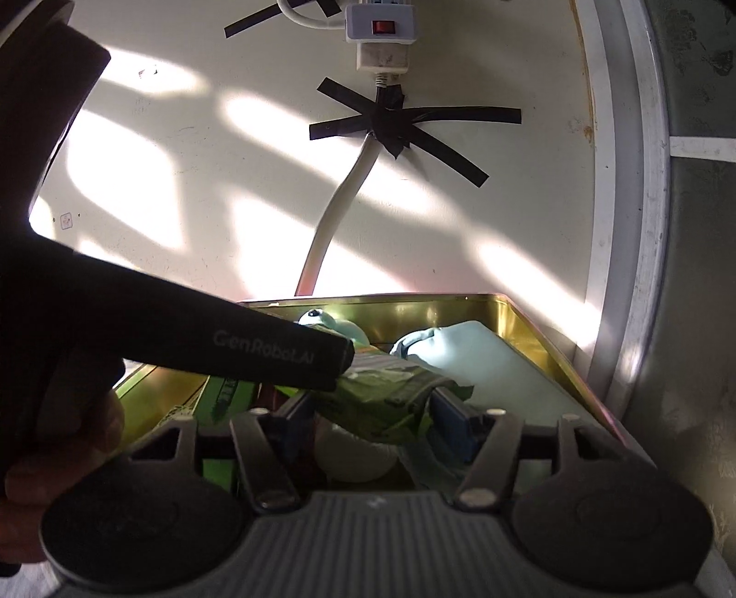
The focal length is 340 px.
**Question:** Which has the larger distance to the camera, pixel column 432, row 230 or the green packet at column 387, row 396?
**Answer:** pixel column 432, row 230

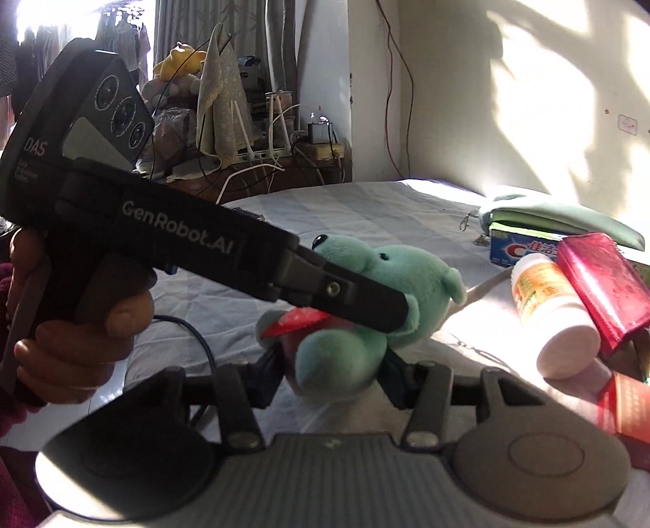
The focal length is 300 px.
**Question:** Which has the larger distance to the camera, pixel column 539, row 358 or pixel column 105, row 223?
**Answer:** pixel column 539, row 358

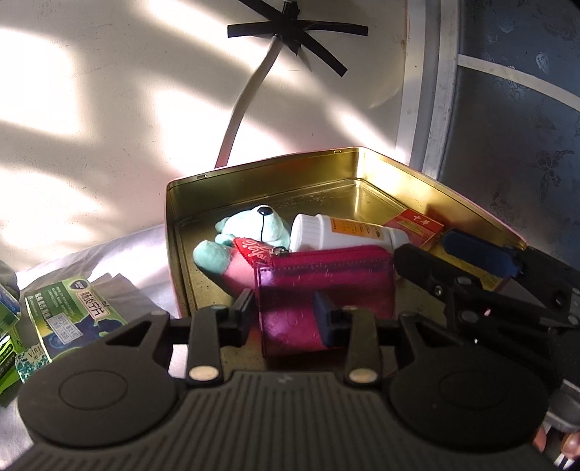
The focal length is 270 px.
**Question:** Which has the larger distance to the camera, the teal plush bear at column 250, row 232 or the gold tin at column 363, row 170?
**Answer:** gold tin

